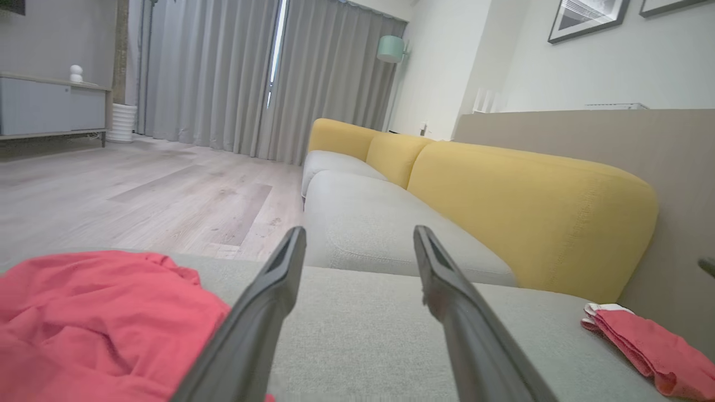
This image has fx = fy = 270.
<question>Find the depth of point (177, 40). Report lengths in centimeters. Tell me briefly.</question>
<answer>Point (177, 40) sits 296.1 cm from the camera.</answer>
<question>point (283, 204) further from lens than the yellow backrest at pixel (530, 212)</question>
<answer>yes</answer>
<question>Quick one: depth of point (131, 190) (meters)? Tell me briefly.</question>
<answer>The camera is separated from point (131, 190) by 1.516 m.</answer>
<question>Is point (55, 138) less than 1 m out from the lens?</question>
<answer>no</answer>
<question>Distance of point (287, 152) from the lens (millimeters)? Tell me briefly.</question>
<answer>The estimated depth of point (287, 152) from the camera is 3550 mm.</answer>
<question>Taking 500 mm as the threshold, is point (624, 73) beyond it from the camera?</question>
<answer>yes</answer>
